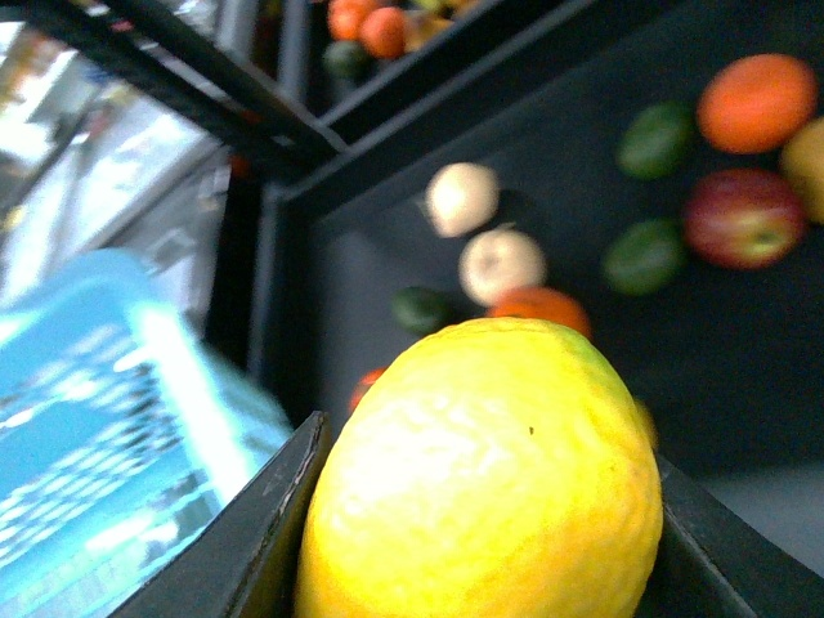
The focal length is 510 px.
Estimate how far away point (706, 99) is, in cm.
49.7
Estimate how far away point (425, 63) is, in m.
0.727
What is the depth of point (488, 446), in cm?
6.4
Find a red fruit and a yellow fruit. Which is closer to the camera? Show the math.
Red fruit: at (744, 222), depth ≈ 41.7 cm
Yellow fruit: at (491, 486), depth ≈ 6.2 cm
Depths: 6.2 < 41.7
Closer to the camera: yellow fruit
